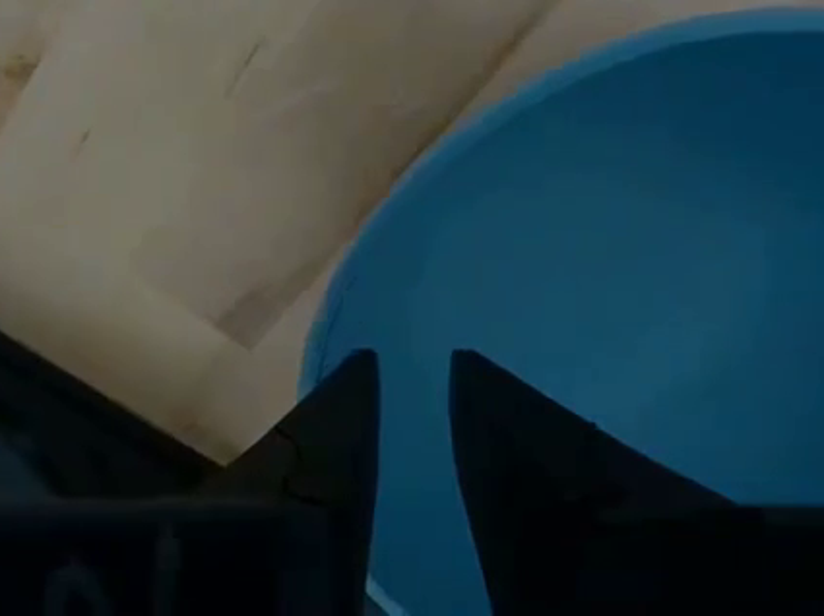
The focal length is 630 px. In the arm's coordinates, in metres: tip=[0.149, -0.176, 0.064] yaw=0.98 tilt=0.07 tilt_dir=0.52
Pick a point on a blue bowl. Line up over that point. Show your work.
Blue bowl: at (683, 235)
Spot straight below the gripper: (382, 242)
Error right in the image ≈ 0.079 m
Error up in the image ≈ 0.005 m
Image right, in the arm's axes = (cos(yaw), sin(yaw)) = (cos(0.98), sin(0.98)) = (0.557, 0.830)
Image up, in the arm's axes = (-sin(yaw), cos(yaw)) = (-0.830, 0.557)
Move = error right × image right + error up × image up = 0.079 × (0.557, 0.830) + 0.005 × (-0.830, 0.557) = (0.040, 0.068) m
Target = tip + move = (0.149, -0.176) + (0.040, 0.068) = (0.189, -0.108) m
Distance to move = √(0.040² + 0.068²) = 0.079 m
Lined up before the move (within 0.02 m)? 0.079 ≥ 0.02, so no
